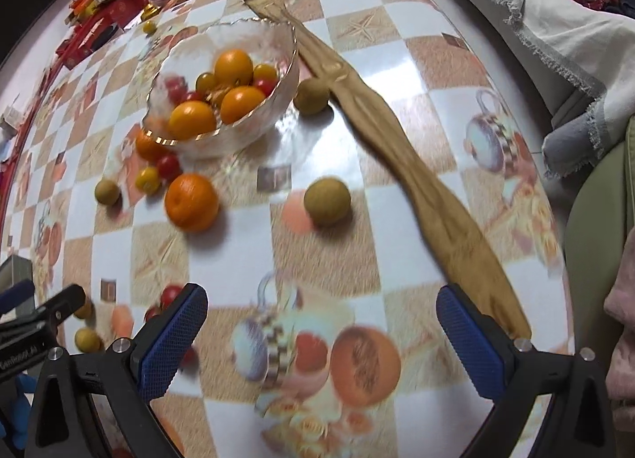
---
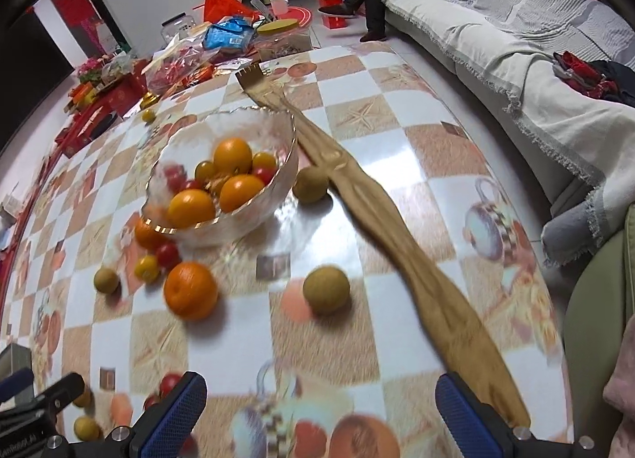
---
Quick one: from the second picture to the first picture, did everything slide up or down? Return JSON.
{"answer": "up"}
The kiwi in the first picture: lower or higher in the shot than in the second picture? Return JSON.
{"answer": "higher"}
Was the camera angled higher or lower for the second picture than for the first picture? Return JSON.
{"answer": "higher"}
